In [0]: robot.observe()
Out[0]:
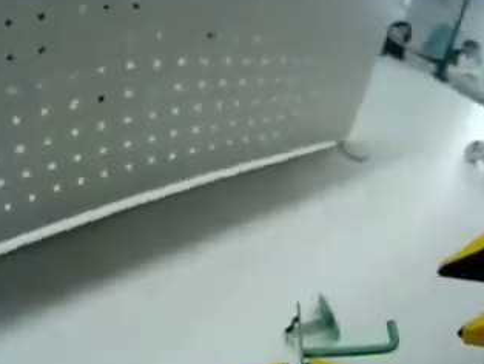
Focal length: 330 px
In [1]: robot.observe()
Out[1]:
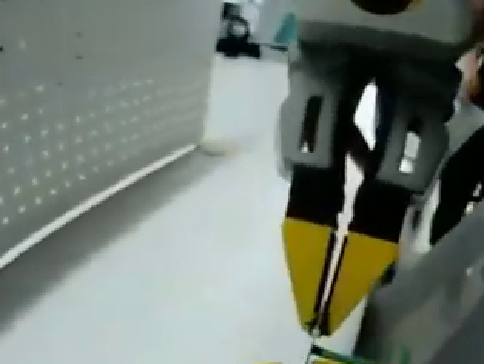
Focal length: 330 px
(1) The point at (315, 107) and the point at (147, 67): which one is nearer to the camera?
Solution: the point at (315, 107)
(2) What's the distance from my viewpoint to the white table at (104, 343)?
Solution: 25.0 cm
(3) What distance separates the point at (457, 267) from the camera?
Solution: 23.9 cm
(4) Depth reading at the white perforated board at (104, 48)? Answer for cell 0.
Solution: 23.3 cm
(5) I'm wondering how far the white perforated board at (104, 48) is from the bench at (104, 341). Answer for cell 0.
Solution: 22.6 cm
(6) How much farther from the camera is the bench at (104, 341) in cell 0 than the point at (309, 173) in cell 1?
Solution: 8.4 cm
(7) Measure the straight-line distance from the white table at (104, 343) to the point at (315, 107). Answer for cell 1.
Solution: 26.0 cm
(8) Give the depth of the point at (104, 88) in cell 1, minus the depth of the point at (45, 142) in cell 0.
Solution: 14.4 cm
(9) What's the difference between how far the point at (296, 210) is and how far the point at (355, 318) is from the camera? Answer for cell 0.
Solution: 11.7 cm
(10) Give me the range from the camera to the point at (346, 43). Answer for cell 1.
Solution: 13.0 cm
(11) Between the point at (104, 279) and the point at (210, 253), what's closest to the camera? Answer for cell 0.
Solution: the point at (104, 279)
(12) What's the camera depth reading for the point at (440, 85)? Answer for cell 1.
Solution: 12.0 cm
